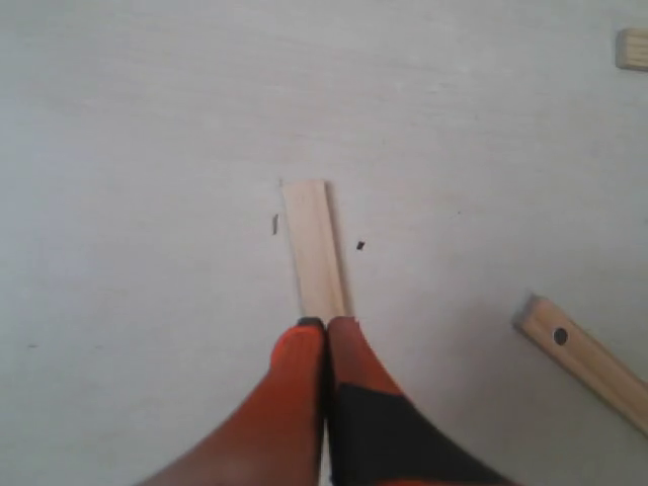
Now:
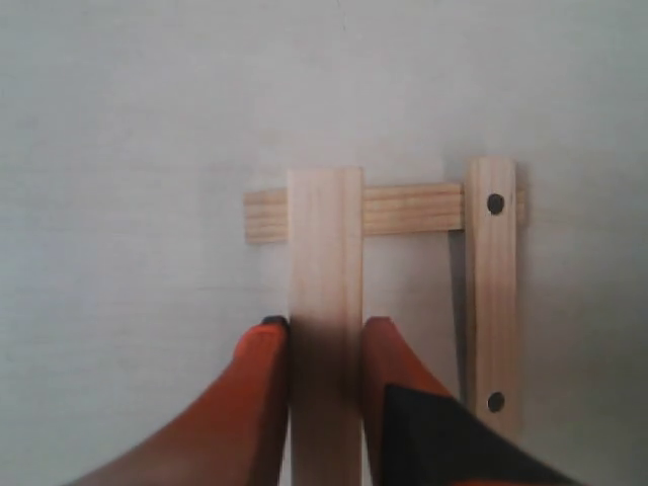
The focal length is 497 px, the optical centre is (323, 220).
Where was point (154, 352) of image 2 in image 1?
[566, 121]
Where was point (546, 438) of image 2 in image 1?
out of view
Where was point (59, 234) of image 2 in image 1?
[516, 33]
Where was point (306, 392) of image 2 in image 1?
on the gripper
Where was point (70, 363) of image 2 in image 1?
[519, 118]
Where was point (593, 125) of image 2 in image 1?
out of view
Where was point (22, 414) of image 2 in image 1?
[492, 145]
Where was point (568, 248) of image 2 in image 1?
out of view
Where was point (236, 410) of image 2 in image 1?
on the gripper
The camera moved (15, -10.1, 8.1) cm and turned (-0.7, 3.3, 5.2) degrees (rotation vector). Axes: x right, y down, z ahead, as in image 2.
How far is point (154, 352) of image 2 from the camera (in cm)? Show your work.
Same point in image 1: (566, 121)
Lens distortion: small
With the camera's turn undone = (566, 121) rotated by (0.7, -3.3, -5.2) degrees = (522, 97)
Disparity in x = 522 - 154 = 368 px
Pixels from centre = 522 - 323 = 199 px
Depth = (focal length * move right - pixels from centre * move ahead) / disparity = (497 * 15 - 199 * 8.1) / 368 = (7455 - 1611.9) / 368 = 5843.1 / 368 = 15.9 cm
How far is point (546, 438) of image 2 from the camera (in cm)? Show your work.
Same point in image 1: out of view, so can't triangulate
Estimated depth ~ 19.5 cm
